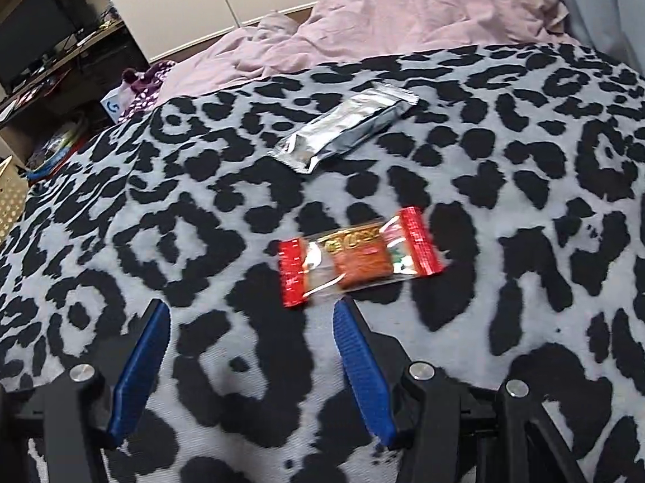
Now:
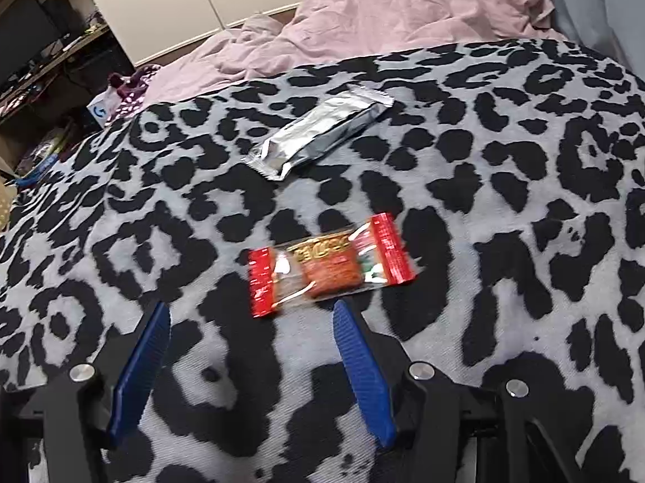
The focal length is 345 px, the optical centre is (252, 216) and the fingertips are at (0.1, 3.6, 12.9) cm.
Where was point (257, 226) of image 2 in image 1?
[286, 218]
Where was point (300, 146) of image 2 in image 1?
[327, 140]
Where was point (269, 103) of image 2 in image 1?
[293, 98]
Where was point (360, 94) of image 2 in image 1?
[385, 91]
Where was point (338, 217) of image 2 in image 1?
[367, 210]
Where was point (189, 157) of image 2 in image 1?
[213, 150]
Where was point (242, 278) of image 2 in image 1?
[271, 269]
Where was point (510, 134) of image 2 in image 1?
[530, 135]
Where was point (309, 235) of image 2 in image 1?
[339, 227]
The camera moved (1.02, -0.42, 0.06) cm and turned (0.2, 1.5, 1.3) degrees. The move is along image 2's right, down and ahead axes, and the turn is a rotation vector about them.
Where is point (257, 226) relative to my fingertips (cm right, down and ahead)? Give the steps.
In image 1: (286, 218)
Lens distortion: small
With the camera's turn undone = (286, 218) rotated by (-0.2, -1.5, -1.3) degrees = (277, 219)
Shift in x = 277 - 257 = 20 px
Pixels from centre = 277 - 252 = 25 px
Depth = (focal length * move right - pixels from centre * move ahead) / shift = (345 * 1.02 - 25 * 0.06) / 20 = (351.9 - 1.5) / 20 = 350.4 / 20 = 17.5 cm
Right of the camera = (x - centre x) * depth / focal length = (257 - 252) * 17.5 / 345 = 0.3 cm
Down from the camera = (y - centre y) * depth / focal length = (226 - 216) * 17.5 / 345 = 0.5 cm
Offset = (right, down, depth) - fingertips = (0.3, 0.5, 17.5) - (0.1, 3.6, 12.9) = (0.2, -3.1, 4.6) cm
Between the fingers? no
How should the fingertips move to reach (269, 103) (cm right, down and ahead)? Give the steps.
In image 1: (293, 98)
Lens distortion: too large to triangulate
Depth ~ 26.6 cm
Right of the camera ~ 1.4 cm
Down from the camera ~ -9.0 cm
Offset = (right, down, depth) - fingertips = (1.4, -9.0, 26.6) - (0.1, 3.6, 12.9) = (1.3, -12.6, 13.7) cm
Between the fingers? no
